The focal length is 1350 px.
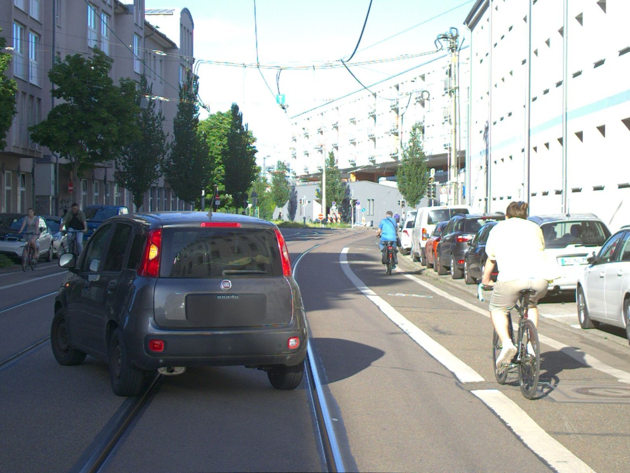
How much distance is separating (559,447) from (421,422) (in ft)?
4.00

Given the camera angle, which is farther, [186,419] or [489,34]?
[489,34]

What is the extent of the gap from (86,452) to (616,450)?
142 inches

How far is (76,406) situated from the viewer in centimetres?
1065

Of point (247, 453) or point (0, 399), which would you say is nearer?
point (247, 453)

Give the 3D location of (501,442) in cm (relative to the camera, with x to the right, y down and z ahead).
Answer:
(129, 141, 936)

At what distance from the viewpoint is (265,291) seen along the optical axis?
10804 mm

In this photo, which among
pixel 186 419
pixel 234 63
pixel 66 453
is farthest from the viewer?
pixel 234 63

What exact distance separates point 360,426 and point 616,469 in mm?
2152

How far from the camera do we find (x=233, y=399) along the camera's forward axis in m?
11.1

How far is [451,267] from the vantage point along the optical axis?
36562 mm

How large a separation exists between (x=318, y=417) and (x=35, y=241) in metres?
28.1

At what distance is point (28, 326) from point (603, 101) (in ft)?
67.3

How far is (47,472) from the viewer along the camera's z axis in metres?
7.89

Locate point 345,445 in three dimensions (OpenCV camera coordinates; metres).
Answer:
(0.20, 1.40, 9.15)

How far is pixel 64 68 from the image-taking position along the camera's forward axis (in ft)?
205

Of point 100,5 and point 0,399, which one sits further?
point 100,5

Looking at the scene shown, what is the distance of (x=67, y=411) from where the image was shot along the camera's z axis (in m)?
10.3

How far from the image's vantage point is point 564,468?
8.52 meters

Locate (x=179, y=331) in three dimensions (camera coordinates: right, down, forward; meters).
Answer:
(-1.07, 0.74, 10.62)

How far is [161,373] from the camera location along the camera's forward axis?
1049cm

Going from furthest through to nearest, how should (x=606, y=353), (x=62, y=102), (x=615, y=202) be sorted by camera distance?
(x=62, y=102)
(x=615, y=202)
(x=606, y=353)

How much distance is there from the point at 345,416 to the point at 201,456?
227 cm
